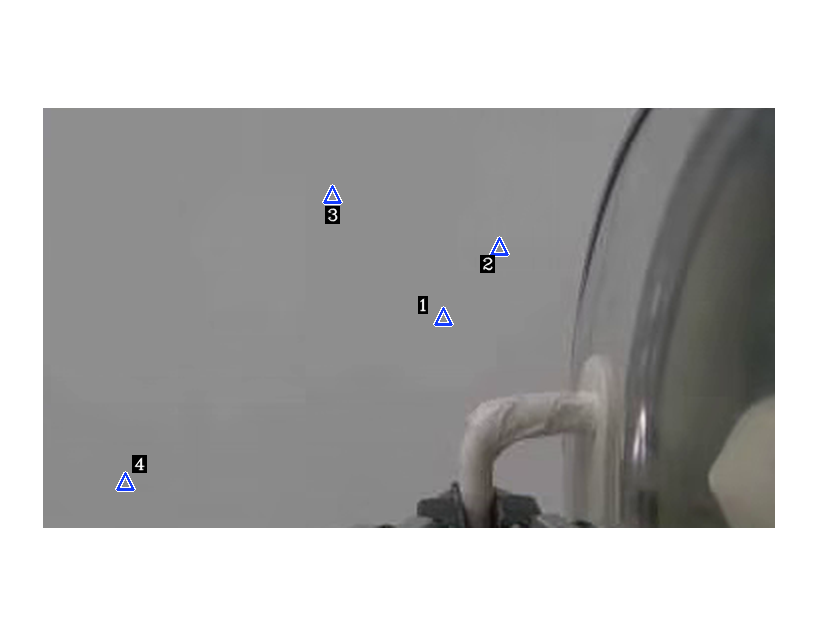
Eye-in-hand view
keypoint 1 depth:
49.6 centimetres
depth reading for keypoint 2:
49.6 centimetres
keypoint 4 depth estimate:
49.7 centimetres
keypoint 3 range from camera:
49.8 centimetres
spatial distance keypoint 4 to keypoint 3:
26.7 centimetres
